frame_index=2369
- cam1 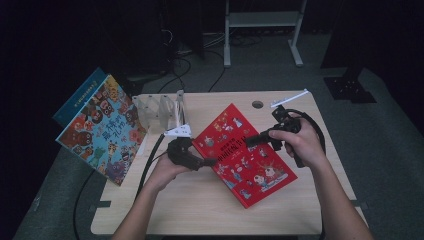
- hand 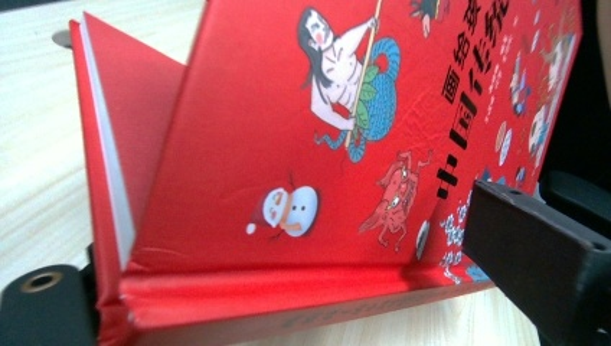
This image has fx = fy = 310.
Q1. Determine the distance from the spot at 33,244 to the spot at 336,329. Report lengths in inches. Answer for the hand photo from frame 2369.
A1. 7.5 inches.

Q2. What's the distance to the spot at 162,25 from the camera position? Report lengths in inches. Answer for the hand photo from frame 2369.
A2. 16.9 inches.

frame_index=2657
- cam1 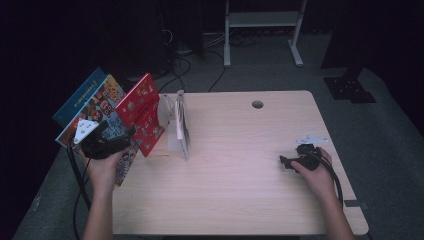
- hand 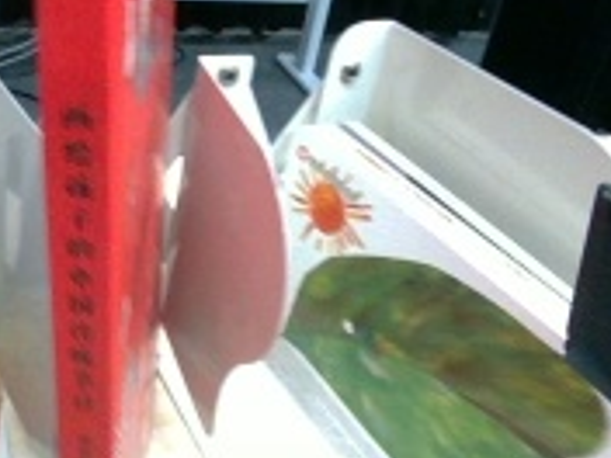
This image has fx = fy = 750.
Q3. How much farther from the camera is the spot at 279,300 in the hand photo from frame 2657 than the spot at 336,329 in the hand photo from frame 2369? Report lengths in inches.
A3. 1.7 inches.

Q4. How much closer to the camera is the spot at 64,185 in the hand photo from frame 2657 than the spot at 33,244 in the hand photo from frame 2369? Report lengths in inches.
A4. 3.0 inches.

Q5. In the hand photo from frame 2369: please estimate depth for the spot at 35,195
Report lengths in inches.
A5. 8.2 inches.

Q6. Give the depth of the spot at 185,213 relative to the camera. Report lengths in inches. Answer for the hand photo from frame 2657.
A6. 12.0 inches.

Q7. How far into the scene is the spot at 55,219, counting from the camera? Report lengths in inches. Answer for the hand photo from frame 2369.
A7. 7.9 inches.

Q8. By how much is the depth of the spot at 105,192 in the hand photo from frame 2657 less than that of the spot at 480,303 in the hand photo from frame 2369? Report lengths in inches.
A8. 5.1 inches.

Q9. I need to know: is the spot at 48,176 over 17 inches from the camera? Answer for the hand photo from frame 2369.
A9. Nope.

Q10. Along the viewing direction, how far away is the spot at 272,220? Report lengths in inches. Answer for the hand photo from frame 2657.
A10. 9.4 inches.

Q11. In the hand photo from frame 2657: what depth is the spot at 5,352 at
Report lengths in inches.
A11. 11.9 inches.

